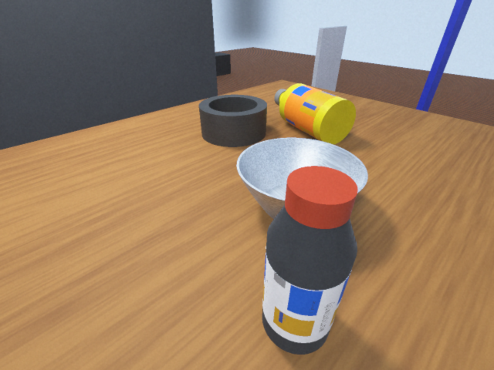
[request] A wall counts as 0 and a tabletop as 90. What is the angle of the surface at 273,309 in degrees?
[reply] 0 deg
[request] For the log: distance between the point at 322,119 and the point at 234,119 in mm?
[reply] 122 mm
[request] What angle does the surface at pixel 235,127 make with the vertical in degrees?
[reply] 0 deg
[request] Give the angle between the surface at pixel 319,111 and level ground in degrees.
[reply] 56 deg
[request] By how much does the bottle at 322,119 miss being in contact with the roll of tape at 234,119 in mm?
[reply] 29 mm
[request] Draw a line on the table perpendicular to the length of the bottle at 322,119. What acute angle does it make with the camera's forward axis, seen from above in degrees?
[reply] 62 deg
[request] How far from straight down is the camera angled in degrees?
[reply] 55 deg
